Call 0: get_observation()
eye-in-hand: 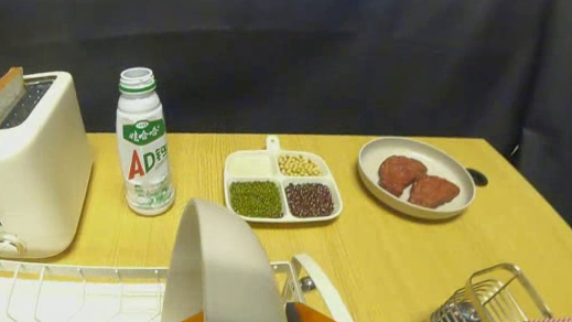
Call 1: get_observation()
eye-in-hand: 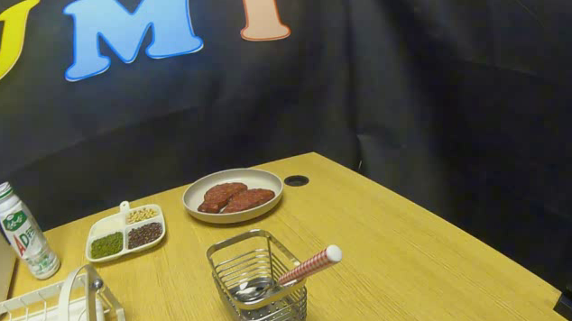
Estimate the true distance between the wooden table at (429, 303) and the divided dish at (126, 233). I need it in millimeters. 500
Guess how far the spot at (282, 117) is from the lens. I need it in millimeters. 933
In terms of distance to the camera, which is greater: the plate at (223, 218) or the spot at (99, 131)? spot at (99, 131)
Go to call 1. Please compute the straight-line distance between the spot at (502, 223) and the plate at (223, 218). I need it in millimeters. 737
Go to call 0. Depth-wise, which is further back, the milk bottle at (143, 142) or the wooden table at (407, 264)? wooden table
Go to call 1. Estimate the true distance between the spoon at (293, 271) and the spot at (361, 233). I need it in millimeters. 249
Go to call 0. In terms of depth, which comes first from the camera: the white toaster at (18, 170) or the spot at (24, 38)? white toaster at (18, 170)
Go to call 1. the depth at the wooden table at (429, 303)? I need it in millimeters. 287
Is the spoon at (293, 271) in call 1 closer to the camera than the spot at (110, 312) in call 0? Yep.
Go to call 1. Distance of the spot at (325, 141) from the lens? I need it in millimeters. 1034
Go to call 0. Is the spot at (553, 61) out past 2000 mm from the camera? Nope.
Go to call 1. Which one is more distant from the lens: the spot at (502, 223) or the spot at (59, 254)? spot at (502, 223)
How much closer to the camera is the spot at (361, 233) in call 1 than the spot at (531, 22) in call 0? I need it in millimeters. 325
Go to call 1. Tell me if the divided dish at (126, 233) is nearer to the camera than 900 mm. Yep.
